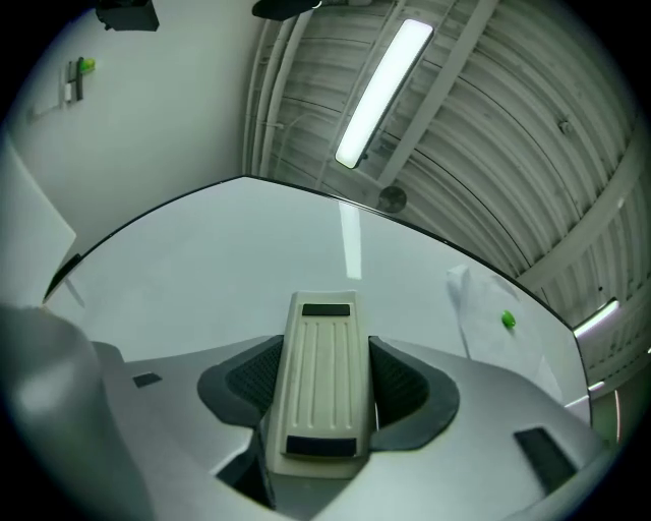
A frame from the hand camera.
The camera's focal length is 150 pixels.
### What's the depth to the surface at column 275, row 247 in cm?
~19.9 centimetres

### Depth check: which is nearer the camera, the board near column 202, row 275 or the eraser near column 323, row 383?
the eraser

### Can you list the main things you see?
Whiteboard, pale ridged block, dark gripper fingers, white sheet, small green object, ceiling lights

### Does the surface at column 335, row 218 appear closer to the camera than the surface at column 383, row 127 in this picture?
yes

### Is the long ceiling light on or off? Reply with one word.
On

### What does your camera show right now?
A pale ridged block with dark end pads sits between two dark gripper fingers in front of a large glossy white board, beneath a corrugated ceiling with lit strip lights.

